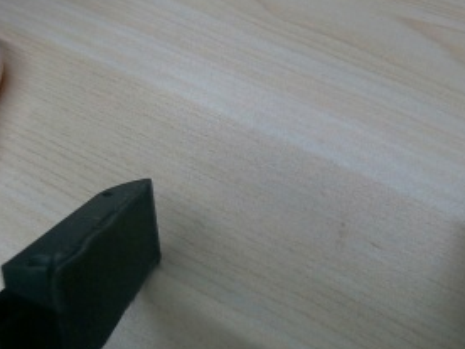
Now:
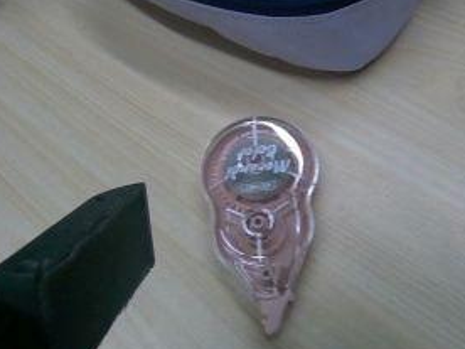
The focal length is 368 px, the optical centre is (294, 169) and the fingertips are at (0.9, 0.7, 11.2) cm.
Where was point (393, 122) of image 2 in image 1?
[124, 12]
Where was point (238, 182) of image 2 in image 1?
out of view
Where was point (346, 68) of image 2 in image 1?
out of view
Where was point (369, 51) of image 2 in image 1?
out of view
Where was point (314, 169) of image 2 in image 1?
out of view
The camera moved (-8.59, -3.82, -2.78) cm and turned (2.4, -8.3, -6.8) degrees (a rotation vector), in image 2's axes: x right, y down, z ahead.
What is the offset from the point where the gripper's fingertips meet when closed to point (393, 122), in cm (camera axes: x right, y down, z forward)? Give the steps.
Match in image 1: (124, 12)
Lens distortion: small
Corrected for the turn = (124, 12) rotated by (-2.4, 8.3, 6.8) degrees = (204, 22)
Parallax in x = 204 - 393 = -189 px
Pixels from centre = 204 - 294 = -90 px
Depth = (focal length * move right - pixels from centre * move ahead) / parallax = (368 * (-8.59) - (-90) * (-2.78)) / (-189) = (-3161.12 - 250.2) / (-189) = -3411.32 / (-189) = 18.0 cm
Right of the camera = (x - centre x) * depth / focal length = (393 - 294) * 18.0 / 368 = 4.8 cm
Down from the camera = (y - centre y) * depth / focal length = (122 - 169) * 18.0 / 368 = -2.3 cm
From the fingertips = (right, down, depth) - fingertips = (4.8, -2.3, 18.0) - (0.9, 0.7, 11.2) = (3.9, -3.0, 6.8) cm
Between the fingers? no
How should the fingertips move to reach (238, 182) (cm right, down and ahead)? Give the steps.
Match in image 1: out of view, so can't triangulate
Estimated depth: about 15.7 cm
Right of the camera = (x - centre x) * depth / focal length = (238 - 294) * 15.7 / 368 = -2.4 cm
Down from the camera = (y - centre y) * depth / focal length = (182 - 169) * 15.7 / 368 = 0.6 cm
From the fingertips = (right, down, depth) - fingertips = (-2.4, 0.6, 15.7) - (0.9, 0.7, 11.2) = (-3.3, -0.1, 4.5) cm
Between the fingers? no
